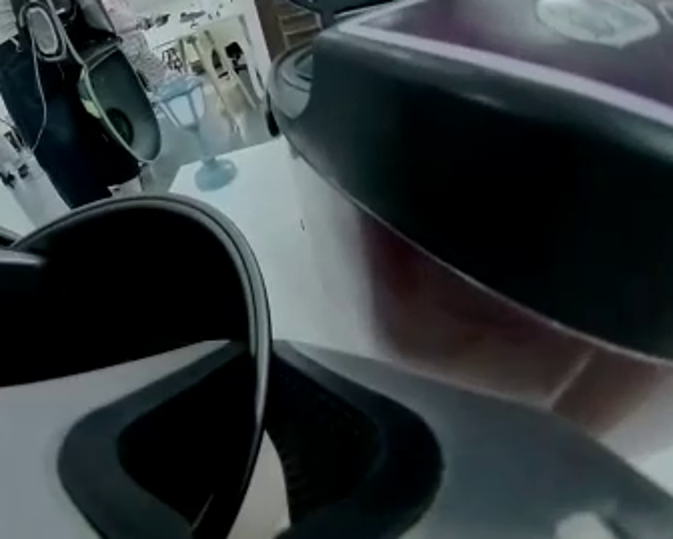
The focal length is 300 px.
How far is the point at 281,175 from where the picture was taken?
1.399 ft

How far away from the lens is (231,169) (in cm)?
44.0

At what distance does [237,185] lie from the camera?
0.426 meters

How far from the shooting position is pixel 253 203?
390 mm

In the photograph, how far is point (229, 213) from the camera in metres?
0.385

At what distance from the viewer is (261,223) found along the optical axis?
362 mm

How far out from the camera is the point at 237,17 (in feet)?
5.284

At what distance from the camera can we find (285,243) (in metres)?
0.336

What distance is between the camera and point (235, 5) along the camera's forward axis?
1.528 metres
